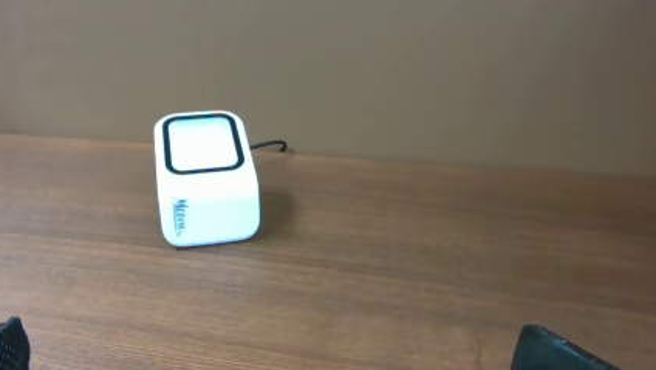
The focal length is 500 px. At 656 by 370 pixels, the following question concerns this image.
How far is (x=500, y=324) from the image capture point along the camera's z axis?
0.384m

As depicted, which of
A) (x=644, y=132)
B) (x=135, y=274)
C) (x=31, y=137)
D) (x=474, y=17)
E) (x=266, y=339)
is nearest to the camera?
(x=266, y=339)

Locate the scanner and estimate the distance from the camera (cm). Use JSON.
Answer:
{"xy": [206, 177], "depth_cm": 43.5}

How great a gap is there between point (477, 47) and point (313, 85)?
0.615ft

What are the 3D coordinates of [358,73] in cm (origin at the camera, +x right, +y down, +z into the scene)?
(3.3, -13.1, 59.1)

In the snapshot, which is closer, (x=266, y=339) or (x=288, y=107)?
(x=266, y=339)

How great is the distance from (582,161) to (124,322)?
20.98 inches

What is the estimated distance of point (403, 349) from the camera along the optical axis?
0.355 meters

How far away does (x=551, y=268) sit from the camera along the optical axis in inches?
17.66

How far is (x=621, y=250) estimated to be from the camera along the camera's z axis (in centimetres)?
47.9

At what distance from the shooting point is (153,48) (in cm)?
59.5

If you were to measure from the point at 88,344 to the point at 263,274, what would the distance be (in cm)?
14.3

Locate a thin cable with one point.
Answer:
(268,143)

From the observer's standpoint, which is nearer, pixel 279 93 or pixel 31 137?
pixel 279 93

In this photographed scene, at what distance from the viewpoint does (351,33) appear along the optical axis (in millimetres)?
568

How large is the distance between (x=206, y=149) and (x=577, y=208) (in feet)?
1.253

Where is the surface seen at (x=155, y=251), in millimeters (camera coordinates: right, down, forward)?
(-155, 60, 437)

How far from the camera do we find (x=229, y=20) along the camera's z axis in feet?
1.877

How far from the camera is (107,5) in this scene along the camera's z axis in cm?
57.4
